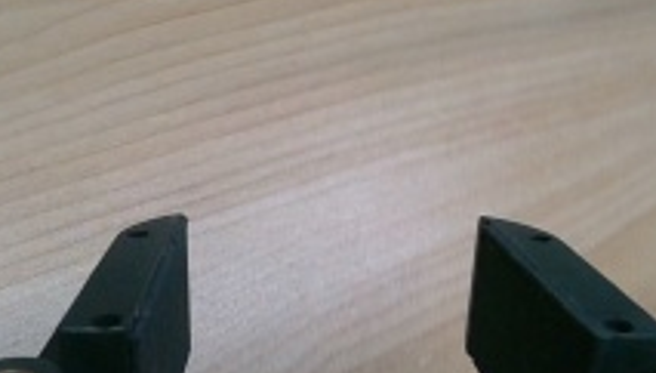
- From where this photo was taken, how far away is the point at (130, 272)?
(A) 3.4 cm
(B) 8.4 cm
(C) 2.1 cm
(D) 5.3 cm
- B
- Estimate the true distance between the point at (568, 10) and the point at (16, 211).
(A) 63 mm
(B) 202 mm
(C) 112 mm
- B
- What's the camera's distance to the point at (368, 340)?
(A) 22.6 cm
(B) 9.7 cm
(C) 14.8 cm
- C
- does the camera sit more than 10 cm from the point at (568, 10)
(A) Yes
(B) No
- A
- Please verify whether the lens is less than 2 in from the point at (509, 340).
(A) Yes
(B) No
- B
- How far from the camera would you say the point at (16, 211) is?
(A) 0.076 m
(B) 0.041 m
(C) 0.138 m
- C
